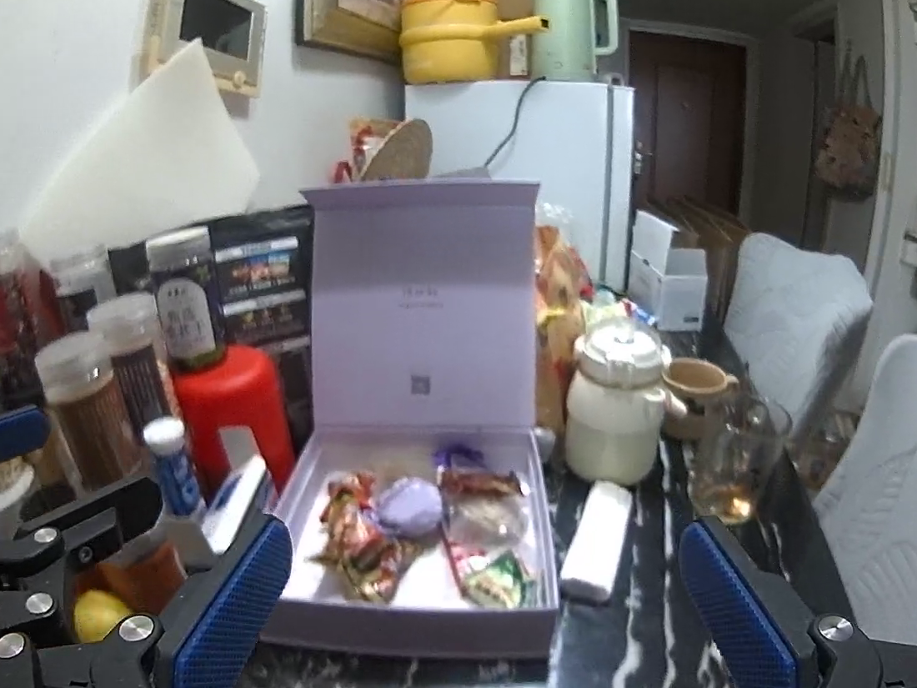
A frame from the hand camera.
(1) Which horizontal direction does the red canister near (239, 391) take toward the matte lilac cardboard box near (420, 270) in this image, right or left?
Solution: Right.
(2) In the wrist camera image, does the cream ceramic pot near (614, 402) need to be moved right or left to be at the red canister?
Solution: Left.
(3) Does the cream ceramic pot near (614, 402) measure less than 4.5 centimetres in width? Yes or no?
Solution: No.
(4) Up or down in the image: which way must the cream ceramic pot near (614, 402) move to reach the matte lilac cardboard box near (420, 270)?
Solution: Up.
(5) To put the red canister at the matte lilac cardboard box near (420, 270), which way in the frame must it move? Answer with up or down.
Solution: Up.
